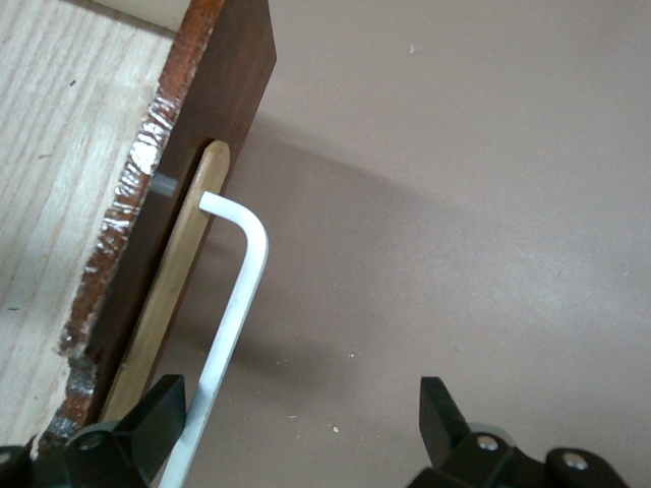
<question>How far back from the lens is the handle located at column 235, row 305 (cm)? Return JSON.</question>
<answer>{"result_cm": 13.3}</answer>
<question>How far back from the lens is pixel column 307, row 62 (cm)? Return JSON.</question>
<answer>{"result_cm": 30.3}</answer>
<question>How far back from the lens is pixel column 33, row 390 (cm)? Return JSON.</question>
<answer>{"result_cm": 17.0}</answer>
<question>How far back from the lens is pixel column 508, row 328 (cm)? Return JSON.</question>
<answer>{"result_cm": 28.5}</answer>
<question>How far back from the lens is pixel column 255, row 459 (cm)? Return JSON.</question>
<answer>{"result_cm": 28.4}</answer>
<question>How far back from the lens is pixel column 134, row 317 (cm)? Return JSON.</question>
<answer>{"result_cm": 12.1}</answer>
